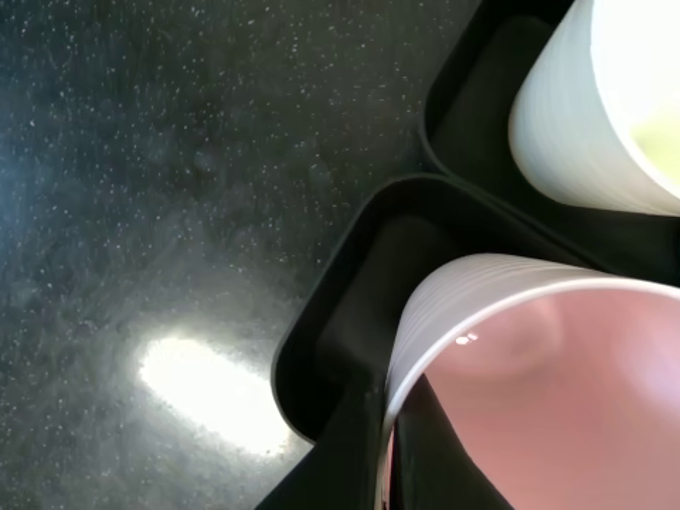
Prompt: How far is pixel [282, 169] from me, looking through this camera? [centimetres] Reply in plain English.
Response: Somewhere near 18.1 cm.

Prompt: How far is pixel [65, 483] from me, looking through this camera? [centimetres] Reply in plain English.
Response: Somewhere near 17.6 cm.

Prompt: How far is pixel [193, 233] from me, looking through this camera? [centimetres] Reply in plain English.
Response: Somewhere near 17.5 cm.

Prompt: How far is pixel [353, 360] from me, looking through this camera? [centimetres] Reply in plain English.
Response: Somewhere near 17.9 cm.

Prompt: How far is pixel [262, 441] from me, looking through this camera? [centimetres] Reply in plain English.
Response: Somewhere near 17.4 cm.

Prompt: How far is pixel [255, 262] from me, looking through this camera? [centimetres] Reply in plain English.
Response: Somewhere near 17.5 cm.

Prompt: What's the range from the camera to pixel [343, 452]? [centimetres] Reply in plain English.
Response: The depth is 7.0 cm.

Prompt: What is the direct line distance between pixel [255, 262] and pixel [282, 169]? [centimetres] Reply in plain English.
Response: About 3.8 cm.

